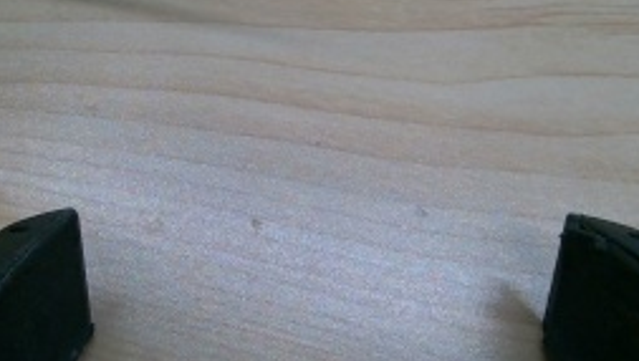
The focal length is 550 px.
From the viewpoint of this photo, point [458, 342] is 9.9 cm away.
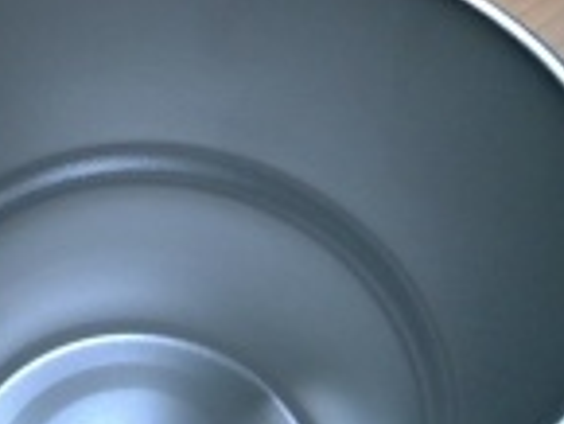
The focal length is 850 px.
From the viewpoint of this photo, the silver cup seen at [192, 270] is 12.4 cm away.
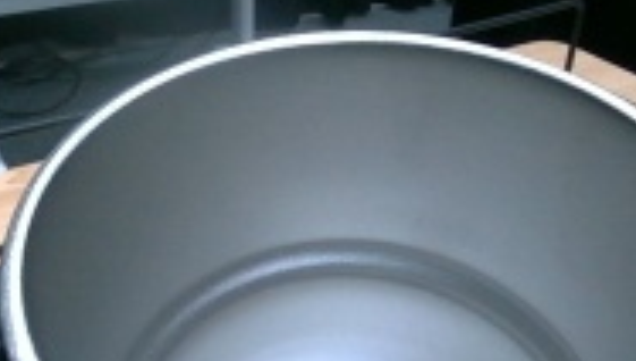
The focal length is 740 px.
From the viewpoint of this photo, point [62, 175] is 7.5 cm away.
